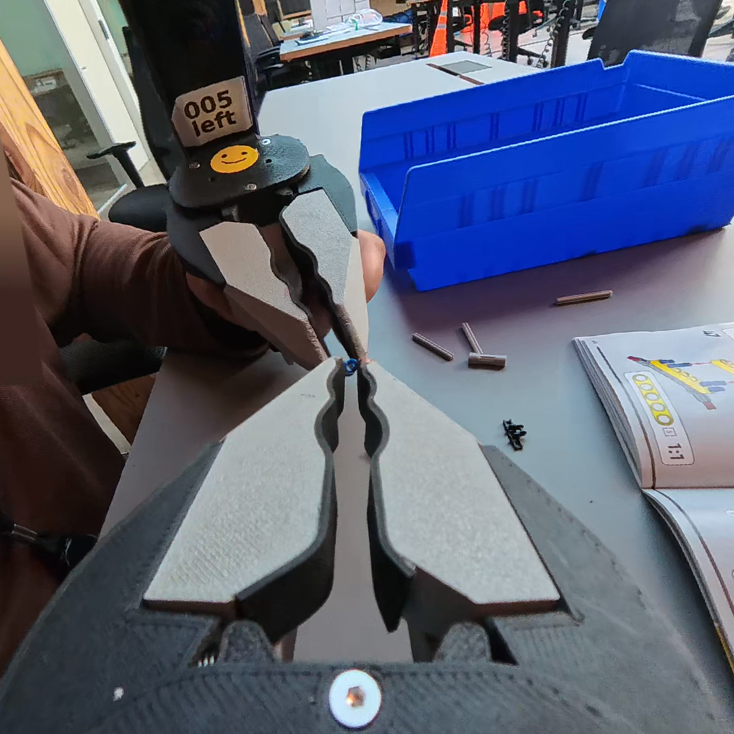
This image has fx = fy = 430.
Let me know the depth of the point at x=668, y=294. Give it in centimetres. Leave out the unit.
32.4
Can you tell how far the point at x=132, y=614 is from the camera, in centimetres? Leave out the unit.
5.8
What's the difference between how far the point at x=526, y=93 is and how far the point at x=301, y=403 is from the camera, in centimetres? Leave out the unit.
36.7
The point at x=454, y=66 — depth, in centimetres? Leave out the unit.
145.9
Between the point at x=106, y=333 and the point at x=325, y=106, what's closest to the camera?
point at x=106, y=333
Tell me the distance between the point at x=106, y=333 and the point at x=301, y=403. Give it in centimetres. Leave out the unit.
35.3
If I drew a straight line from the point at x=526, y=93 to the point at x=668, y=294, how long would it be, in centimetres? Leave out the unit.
27.8
